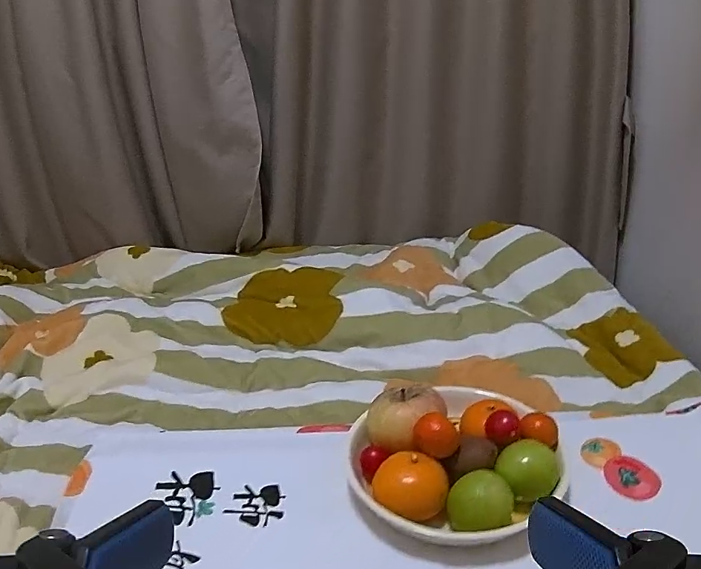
> Guess how far the spot at (x=432, y=265) is from the lens. (Unit: m) No need to be exact.
1.4 m
> Calculate the distance from the spot at (x=432, y=265) to the spot at (x=73, y=170). (Unit: m) No need to be exact.
1.0 m
> From this vantage point, how far off is the spot at (x=77, y=524)? (Unit: m) No need to be exact.
0.4 m
> If you measured from the camera, would the spot at (x=69, y=139) or the spot at (x=518, y=380) be closer?
The spot at (x=518, y=380)
> Is it the case that the spot at (x=73, y=170) is closer to the camera than the spot at (x=18, y=351)? (Y/N)
N
> What's the 3D distance the spot at (x=225, y=185) to the spot at (x=69, y=139)? (Unit: m) No need to be exact.
0.5 m
> The spot at (x=225, y=185) — depth? (Unit: m) No need to be exact.
1.3 m
> Judging from the image, how far is the spot at (x=18, y=351) from the spot at (x=77, y=524)? (Unit: m) No need to be exact.
0.8 m
